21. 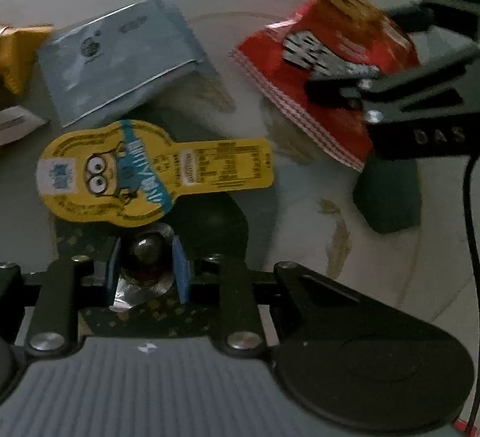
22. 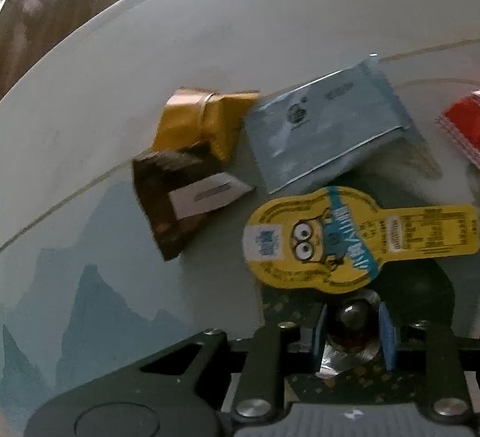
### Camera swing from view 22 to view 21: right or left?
Right.

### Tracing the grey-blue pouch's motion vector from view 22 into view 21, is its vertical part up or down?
Up.

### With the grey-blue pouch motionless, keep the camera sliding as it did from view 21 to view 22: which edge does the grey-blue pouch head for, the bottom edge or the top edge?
The bottom edge.

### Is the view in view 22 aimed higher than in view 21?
Yes.

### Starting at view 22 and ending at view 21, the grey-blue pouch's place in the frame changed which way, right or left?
Left.

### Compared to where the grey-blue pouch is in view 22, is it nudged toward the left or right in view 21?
Left.

